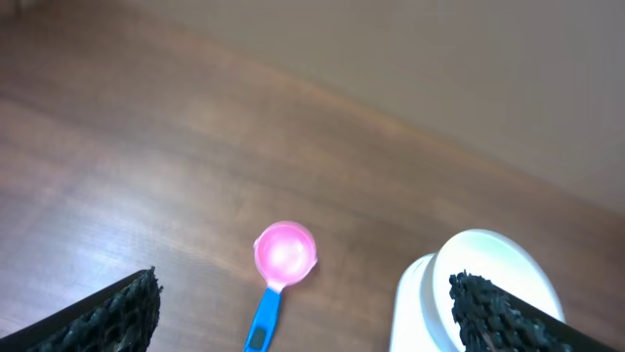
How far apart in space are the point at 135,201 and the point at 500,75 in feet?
1.854

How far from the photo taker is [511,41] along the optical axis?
45.1cm

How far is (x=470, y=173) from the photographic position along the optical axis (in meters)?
0.596

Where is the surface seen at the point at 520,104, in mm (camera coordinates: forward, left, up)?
(521, -343, 120)

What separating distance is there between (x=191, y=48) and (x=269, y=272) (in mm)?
424

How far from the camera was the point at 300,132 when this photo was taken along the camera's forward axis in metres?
0.536

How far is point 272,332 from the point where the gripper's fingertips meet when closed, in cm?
31.9

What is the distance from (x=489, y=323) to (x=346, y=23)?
50.7cm

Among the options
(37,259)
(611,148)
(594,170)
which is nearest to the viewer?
(37,259)

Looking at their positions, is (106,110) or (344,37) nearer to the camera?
(106,110)

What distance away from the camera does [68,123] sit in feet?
1.429

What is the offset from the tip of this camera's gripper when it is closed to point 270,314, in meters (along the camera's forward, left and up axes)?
(0.269, 0.049, -0.125)

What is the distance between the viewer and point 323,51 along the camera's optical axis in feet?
1.818

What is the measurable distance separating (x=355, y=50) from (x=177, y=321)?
0.474 meters

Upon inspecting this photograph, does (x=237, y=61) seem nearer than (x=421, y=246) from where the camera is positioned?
No

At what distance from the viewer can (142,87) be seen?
498mm

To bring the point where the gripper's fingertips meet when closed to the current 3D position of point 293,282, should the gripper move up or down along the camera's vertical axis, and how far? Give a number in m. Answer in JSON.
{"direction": "down", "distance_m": 0.095}

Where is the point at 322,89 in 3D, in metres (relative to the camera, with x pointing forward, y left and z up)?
(0.603, -0.018, 0.165)

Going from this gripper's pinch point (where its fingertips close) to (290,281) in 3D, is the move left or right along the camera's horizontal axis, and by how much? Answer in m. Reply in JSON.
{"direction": "left", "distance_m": 0.027}

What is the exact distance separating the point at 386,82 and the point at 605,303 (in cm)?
52.5

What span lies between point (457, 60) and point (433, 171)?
190 millimetres

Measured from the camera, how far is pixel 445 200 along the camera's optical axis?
1.792ft

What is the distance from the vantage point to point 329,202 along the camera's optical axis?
48.2cm

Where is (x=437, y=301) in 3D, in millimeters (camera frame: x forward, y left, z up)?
(338, -134, -134)

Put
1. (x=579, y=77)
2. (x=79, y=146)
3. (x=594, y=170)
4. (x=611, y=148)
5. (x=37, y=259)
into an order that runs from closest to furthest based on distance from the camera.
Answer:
1. (x=37, y=259)
2. (x=79, y=146)
3. (x=579, y=77)
4. (x=611, y=148)
5. (x=594, y=170)

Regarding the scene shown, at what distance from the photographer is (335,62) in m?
0.564
